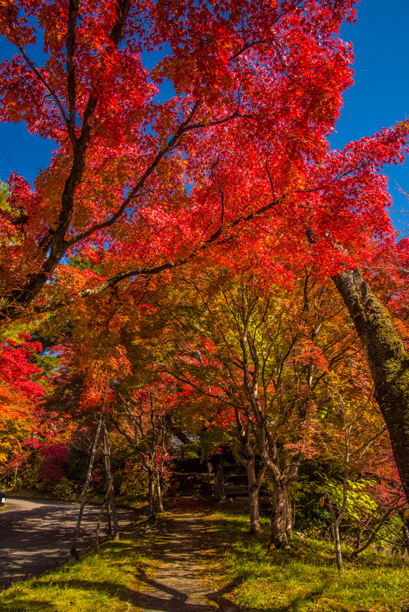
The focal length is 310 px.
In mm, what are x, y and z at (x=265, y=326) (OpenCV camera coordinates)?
(1554, 513, 7984)

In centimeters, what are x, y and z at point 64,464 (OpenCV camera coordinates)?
(-1032, 1169, 2305)

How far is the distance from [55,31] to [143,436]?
462 inches

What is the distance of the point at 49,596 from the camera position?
16.1 ft

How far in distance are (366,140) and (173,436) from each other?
849 inches

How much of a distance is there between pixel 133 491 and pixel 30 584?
13.5 metres

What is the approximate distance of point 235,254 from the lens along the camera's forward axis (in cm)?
645

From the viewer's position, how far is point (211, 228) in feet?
21.2

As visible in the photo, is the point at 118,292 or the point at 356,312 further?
the point at 118,292

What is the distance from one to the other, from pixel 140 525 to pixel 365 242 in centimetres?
1236

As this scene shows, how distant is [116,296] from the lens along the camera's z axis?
5.59 meters

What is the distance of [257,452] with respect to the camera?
37.8ft

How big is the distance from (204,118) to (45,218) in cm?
301

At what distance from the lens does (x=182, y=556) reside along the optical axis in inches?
302

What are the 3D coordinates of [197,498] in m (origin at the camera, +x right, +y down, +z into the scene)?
(-0.39, 10.90, 17.69)

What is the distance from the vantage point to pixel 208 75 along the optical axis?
364cm

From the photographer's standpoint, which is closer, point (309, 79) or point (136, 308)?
point (309, 79)

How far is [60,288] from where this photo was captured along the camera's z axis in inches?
213

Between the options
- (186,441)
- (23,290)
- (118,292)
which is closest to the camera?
(23,290)

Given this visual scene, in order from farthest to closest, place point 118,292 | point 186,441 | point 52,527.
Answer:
point 186,441, point 52,527, point 118,292

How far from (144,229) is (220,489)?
13.8 meters

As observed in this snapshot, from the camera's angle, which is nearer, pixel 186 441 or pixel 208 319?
pixel 208 319

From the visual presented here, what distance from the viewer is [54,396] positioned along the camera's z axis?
12.8 meters
